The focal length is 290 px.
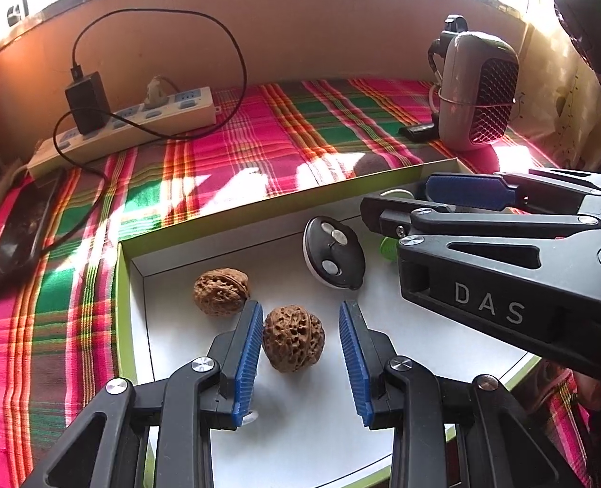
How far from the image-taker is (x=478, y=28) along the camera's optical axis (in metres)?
0.372

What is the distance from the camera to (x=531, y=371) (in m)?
0.110

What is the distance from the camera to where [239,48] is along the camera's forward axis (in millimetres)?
342

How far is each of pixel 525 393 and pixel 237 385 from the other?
153 mm

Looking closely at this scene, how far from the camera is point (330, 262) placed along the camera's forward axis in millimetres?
153

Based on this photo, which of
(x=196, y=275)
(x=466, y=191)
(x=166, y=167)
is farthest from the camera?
(x=166, y=167)

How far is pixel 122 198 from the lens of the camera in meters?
0.218

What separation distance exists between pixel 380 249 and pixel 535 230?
0.375 feet

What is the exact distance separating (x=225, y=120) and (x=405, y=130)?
0.648ft

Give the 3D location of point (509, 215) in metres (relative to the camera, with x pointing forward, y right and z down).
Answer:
(0.075, 0.066, -0.008)

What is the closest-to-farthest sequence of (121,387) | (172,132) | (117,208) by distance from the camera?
1. (121,387)
2. (117,208)
3. (172,132)

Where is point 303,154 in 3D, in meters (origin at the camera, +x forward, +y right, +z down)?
(0.256, 0.003, -0.081)

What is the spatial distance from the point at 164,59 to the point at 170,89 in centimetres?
4.7

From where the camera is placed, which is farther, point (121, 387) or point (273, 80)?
point (273, 80)

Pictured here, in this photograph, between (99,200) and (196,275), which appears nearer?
(196,275)

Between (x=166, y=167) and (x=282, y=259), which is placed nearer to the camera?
(x=282, y=259)

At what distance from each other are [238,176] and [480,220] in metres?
0.192

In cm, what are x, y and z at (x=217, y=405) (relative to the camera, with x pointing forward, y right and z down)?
(6.8, -2.2, 4.4)

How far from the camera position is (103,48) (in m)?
0.267

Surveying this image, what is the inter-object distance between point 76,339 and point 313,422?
14.8 cm

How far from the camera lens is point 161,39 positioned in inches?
11.57

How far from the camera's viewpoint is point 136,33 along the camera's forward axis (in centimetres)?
27.4

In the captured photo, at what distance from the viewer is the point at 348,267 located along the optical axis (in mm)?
156
